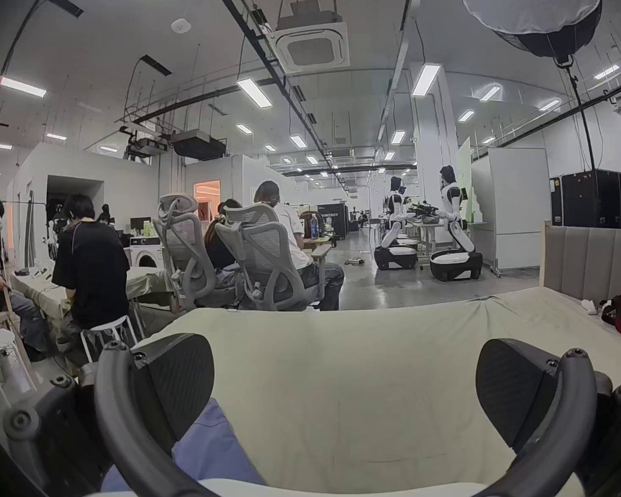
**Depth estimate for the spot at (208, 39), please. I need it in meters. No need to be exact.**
3.6

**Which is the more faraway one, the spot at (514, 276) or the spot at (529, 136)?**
spot at (529, 136)

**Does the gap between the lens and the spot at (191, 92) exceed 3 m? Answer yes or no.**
yes

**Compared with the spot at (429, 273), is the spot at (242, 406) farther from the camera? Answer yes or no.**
no

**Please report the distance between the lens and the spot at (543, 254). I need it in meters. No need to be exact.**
0.9

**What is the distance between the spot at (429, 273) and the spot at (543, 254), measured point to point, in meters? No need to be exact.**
2.4

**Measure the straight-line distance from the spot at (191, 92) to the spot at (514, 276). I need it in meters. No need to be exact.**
8.0

